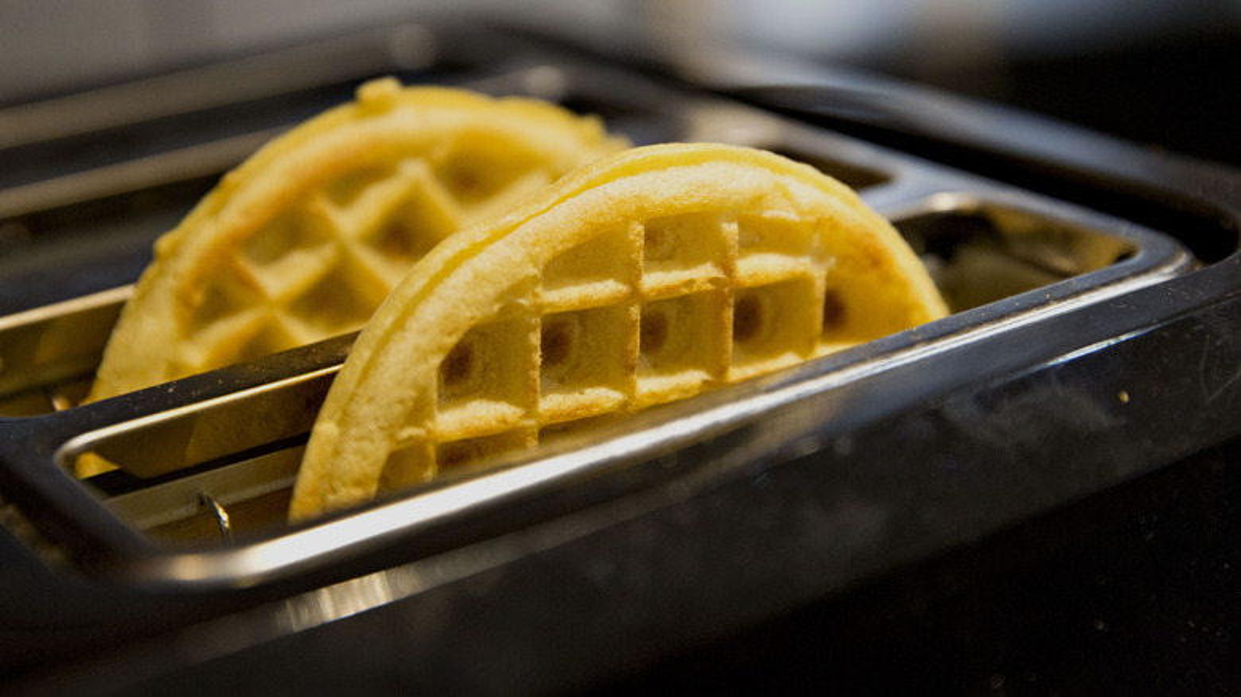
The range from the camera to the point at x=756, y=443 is 25.3 centimetres.
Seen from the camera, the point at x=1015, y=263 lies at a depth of 35.5 centimetres.
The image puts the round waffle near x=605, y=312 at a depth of 29.2 centimetres.
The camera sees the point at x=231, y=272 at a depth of 32.8 centimetres.
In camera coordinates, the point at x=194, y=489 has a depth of 28.1 centimetres.
